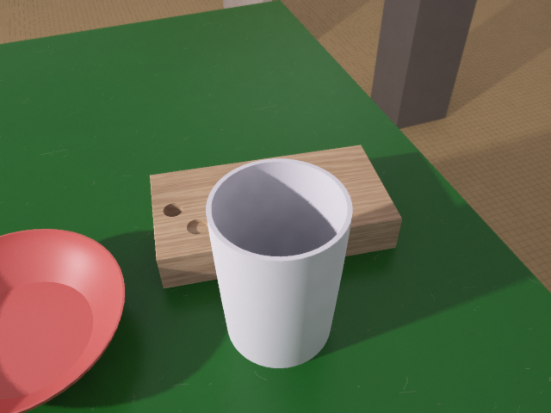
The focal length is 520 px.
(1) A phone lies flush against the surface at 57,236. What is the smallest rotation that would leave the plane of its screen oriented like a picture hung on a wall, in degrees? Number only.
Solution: 24
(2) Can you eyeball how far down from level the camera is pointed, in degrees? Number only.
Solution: 44
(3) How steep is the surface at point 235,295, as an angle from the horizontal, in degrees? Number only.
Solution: 88
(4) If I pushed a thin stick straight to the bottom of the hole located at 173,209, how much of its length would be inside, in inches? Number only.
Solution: 0.4
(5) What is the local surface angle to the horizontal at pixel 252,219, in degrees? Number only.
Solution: 88
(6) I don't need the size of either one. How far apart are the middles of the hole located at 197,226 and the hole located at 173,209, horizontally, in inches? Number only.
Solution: 1.0
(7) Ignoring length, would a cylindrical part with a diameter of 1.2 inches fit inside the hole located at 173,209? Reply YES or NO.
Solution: NO
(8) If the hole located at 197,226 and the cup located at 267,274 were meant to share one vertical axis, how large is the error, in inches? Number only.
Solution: 3.2
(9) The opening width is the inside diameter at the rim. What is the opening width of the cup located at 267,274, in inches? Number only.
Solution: 2.8
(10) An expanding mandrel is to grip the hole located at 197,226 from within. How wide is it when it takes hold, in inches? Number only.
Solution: 0.6
